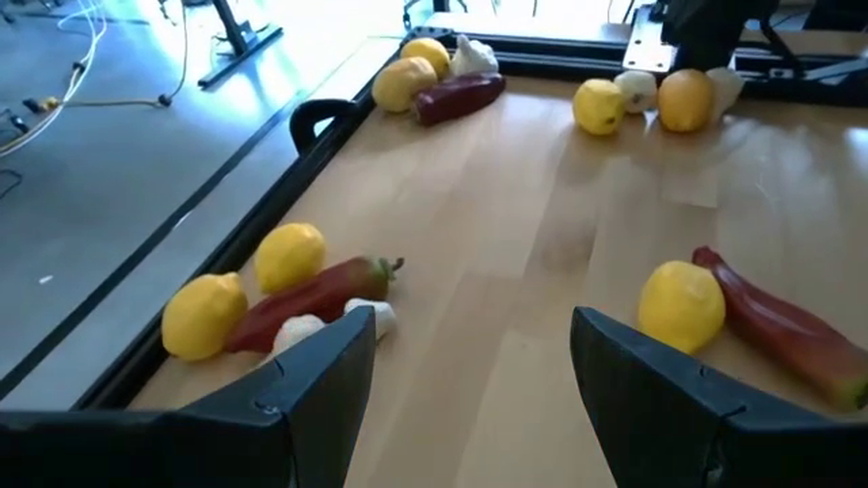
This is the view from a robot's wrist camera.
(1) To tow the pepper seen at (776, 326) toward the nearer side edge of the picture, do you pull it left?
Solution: no
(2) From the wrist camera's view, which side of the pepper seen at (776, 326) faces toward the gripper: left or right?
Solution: left
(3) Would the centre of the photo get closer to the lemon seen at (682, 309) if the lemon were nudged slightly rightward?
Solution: no
